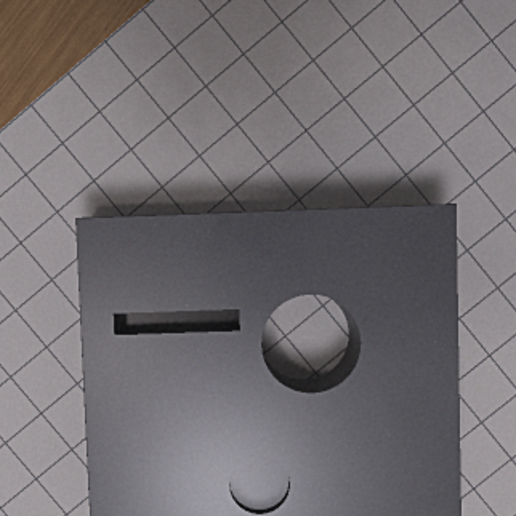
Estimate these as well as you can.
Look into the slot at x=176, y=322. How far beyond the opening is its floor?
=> about 1.7 cm
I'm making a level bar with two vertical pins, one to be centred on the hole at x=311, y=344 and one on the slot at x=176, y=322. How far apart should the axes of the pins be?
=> about 5.5 cm
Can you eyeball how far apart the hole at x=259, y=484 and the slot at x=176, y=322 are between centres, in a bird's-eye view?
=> about 7.5 cm
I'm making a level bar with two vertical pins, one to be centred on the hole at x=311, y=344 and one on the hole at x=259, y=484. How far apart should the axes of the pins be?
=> about 6.2 cm
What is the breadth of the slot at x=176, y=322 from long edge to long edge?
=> about 0.9 cm
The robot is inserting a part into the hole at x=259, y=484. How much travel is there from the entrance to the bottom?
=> about 0.5 cm
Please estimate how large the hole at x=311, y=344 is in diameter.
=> about 4.0 cm
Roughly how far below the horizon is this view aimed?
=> about 87°
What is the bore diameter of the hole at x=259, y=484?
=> about 2.5 cm
